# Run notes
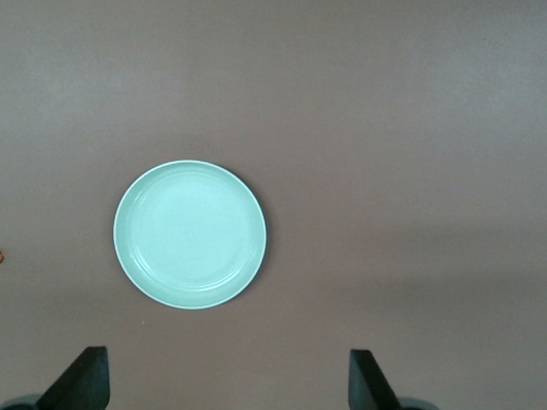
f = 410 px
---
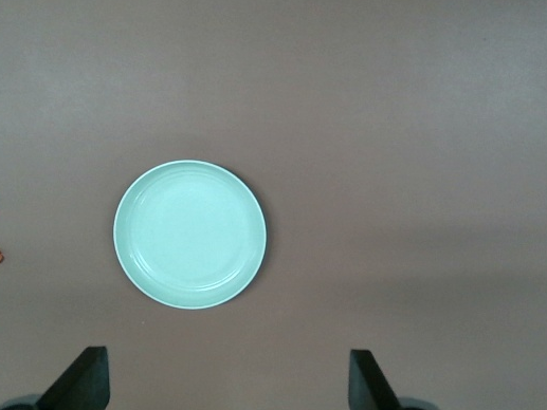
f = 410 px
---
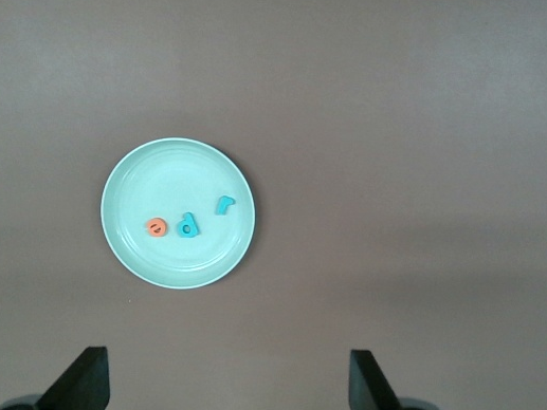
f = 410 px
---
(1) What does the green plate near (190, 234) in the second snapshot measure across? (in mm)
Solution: Roughly 200 mm.
